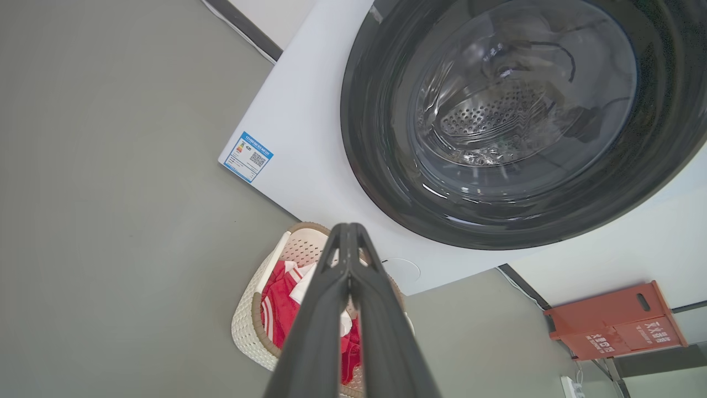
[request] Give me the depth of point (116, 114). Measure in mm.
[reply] about 517 millimetres
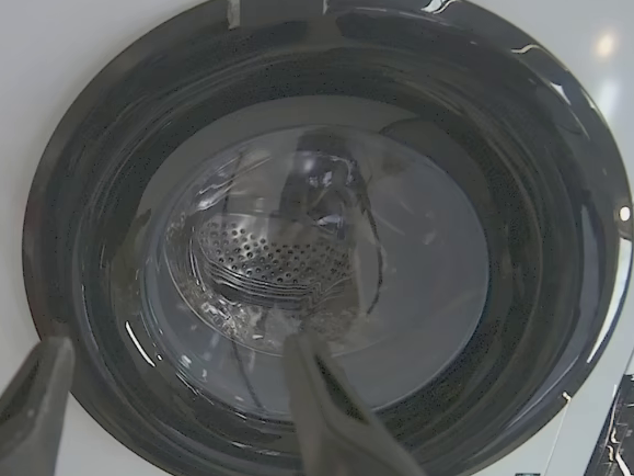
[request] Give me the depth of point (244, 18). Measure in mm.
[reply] about 398 millimetres
